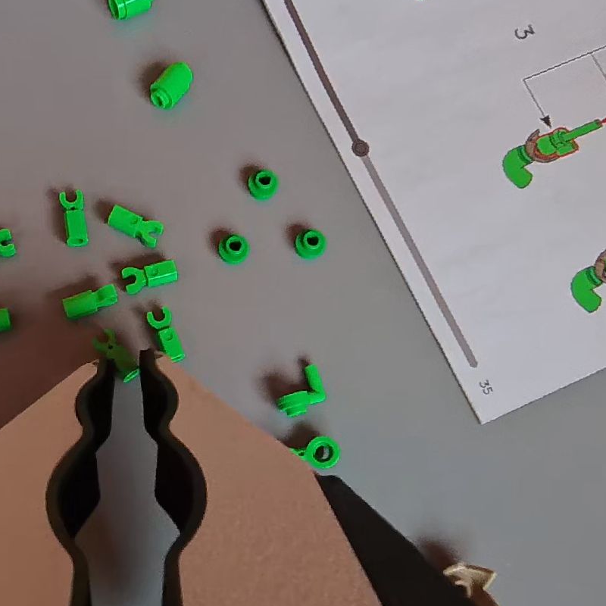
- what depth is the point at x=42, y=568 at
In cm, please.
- 6.9 cm
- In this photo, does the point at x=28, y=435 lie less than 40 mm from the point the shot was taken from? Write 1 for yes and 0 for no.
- 0
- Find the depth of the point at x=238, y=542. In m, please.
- 0.081 m
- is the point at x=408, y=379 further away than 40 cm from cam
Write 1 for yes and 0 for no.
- 0
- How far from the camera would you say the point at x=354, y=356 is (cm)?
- 17.2 cm
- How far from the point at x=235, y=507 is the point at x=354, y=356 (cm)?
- 8.8 cm
